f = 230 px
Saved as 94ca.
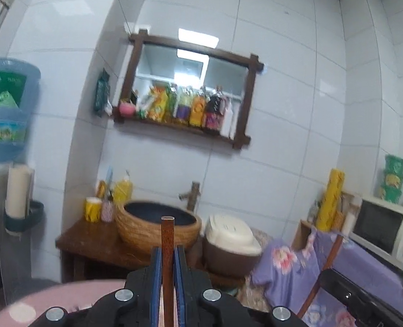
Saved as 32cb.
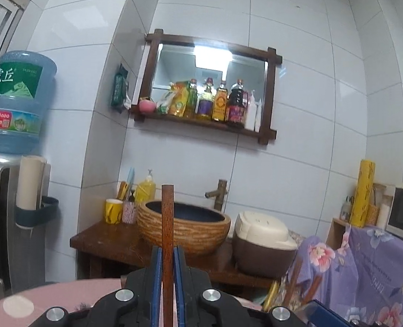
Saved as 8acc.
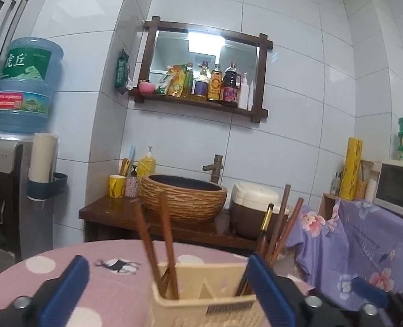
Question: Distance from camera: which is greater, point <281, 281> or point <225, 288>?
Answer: Point <225, 288>

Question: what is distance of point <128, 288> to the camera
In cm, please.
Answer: 37.5 centimeters

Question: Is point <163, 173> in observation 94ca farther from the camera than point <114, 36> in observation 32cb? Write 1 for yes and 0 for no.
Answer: 1

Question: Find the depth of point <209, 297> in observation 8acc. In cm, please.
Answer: 23.2 centimeters

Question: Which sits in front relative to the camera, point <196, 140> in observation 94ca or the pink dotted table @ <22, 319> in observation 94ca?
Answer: The pink dotted table @ <22, 319> in observation 94ca

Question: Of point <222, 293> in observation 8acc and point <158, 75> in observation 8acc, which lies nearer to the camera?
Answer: Point <222, 293> in observation 8acc

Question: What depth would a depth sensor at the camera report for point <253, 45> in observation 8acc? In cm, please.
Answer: 121.7 centimeters

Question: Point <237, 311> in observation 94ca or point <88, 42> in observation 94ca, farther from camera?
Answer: Point <88, 42> in observation 94ca

